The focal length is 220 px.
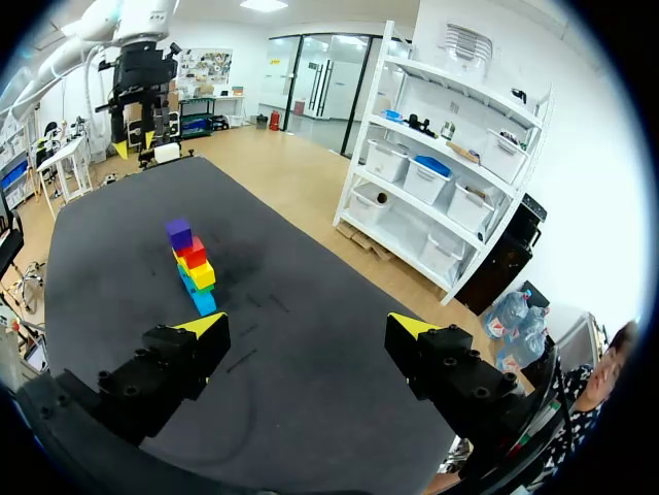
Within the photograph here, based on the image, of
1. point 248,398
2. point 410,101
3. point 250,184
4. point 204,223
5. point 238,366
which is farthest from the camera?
point 250,184

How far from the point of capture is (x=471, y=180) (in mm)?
1291

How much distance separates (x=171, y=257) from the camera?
388mm

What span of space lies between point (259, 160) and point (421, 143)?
6.518 feet

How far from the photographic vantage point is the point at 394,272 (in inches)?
59.94

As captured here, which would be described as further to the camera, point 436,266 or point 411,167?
point 436,266

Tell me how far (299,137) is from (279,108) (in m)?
0.815

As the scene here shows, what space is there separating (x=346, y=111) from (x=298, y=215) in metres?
2.294

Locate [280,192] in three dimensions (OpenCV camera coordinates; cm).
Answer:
(-34.5, -47.2, 210.3)

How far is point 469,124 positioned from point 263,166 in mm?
2253

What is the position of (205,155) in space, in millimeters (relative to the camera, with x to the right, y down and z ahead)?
(-1533, -1183, 2595)

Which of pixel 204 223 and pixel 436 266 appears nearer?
pixel 204 223

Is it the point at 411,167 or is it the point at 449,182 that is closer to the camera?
the point at 411,167

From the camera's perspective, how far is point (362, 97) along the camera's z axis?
2.703 meters

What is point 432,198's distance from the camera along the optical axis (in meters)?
1.225

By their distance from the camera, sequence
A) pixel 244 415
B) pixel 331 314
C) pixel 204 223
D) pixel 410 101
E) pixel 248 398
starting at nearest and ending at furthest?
pixel 244 415, pixel 248 398, pixel 331 314, pixel 204 223, pixel 410 101

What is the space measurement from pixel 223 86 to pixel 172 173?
388.3 cm

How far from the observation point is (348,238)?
1.737 meters

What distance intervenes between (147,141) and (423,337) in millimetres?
433

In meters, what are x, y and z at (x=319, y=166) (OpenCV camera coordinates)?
(0.057, -0.990, 2.821)

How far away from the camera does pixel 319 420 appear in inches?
8.91

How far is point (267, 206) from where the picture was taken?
0.592m

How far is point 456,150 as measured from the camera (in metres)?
0.984
